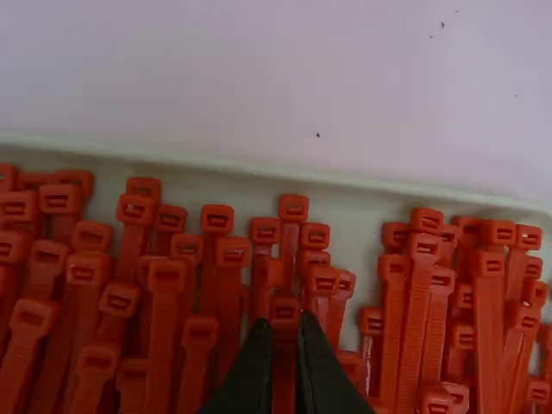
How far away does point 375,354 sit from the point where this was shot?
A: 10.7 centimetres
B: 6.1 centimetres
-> A
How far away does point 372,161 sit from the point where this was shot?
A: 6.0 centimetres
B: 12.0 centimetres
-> B
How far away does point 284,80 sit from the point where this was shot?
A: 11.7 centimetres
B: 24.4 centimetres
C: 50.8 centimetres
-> A
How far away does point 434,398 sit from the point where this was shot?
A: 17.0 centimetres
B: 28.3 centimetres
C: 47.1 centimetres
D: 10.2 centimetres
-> D
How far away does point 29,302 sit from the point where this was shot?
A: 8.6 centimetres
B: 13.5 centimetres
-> A
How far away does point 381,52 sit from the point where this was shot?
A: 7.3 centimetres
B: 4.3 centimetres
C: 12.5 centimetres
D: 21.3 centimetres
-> C
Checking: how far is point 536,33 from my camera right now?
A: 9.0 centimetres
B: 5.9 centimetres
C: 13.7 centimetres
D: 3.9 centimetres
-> C
